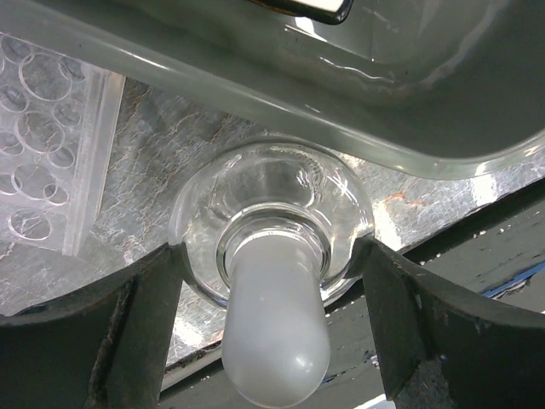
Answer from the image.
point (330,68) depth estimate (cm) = 14.5
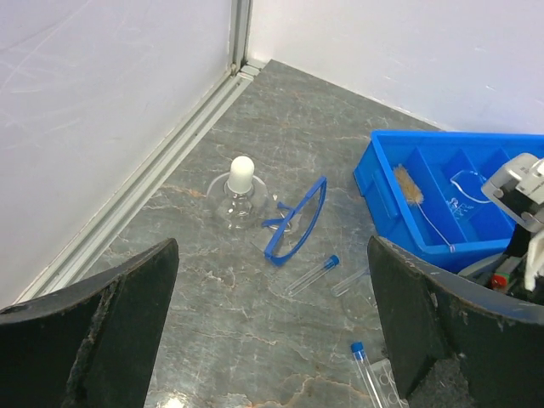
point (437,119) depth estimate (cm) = 66.1
